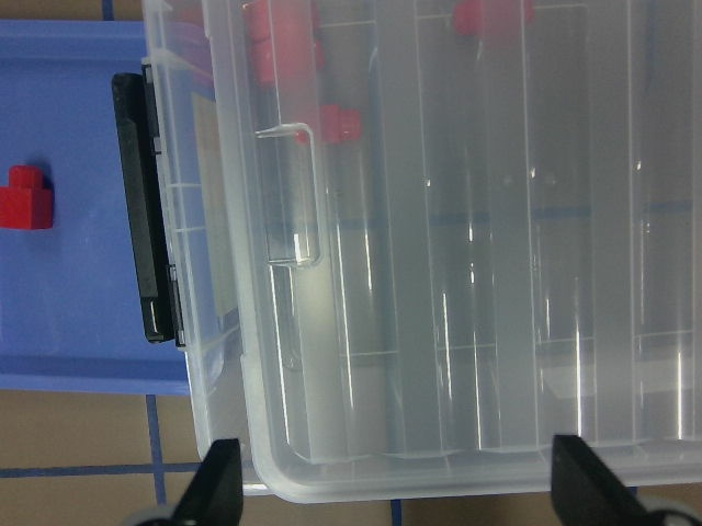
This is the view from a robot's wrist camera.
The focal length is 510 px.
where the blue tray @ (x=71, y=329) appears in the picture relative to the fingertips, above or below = above
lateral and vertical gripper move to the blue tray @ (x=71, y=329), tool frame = left: 11.4 inches, then down: 1.7 inches
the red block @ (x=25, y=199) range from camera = 17.7 inches
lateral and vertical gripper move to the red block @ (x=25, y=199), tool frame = left: 12.0 inches, then up: 3.2 inches
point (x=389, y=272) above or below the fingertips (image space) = above
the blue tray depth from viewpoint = 19.5 inches
